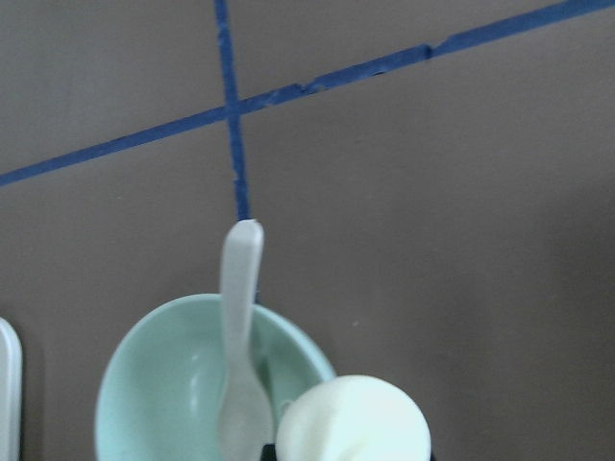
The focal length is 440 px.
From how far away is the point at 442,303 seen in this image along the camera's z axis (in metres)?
0.231

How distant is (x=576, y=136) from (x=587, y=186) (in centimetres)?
2.5

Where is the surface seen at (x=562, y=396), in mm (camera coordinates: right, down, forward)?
(118, 78, 206)

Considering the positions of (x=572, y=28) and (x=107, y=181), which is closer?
(x=572, y=28)

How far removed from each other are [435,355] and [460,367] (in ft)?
0.043

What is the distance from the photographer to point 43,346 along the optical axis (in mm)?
332

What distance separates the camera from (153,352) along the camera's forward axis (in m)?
0.242

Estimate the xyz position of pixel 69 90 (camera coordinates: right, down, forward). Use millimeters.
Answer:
(-190, -110, 353)

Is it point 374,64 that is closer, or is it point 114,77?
point 374,64

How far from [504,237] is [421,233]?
41 millimetres

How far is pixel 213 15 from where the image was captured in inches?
12.12

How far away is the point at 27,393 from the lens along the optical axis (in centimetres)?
33.2

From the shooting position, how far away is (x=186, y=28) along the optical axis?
0.316 m

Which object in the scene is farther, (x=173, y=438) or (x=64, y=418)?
(x=64, y=418)

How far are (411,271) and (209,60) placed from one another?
196 mm

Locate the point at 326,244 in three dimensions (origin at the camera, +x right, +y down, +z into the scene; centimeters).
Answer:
(1.0, 0.9, 25.8)

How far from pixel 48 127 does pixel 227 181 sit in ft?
0.587

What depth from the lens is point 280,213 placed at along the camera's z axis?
0.271 metres

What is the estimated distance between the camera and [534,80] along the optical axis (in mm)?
226

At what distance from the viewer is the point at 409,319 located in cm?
23.6

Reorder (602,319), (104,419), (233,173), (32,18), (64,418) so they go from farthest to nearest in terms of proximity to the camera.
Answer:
(32,18) > (64,418) > (233,173) > (104,419) > (602,319)

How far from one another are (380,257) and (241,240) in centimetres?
8.1

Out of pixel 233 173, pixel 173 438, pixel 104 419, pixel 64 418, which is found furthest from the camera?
pixel 64 418
